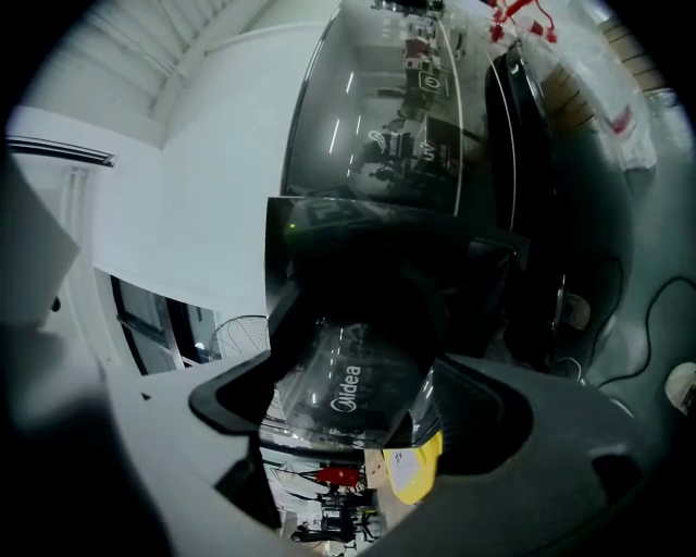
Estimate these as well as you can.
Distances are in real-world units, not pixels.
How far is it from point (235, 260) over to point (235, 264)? 18 mm
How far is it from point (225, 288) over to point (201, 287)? 160 mm
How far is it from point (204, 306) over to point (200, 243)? 299 mm
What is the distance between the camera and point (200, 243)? 601 mm
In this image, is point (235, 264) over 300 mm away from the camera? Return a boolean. true
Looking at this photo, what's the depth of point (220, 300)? 620 mm
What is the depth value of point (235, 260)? 603 mm
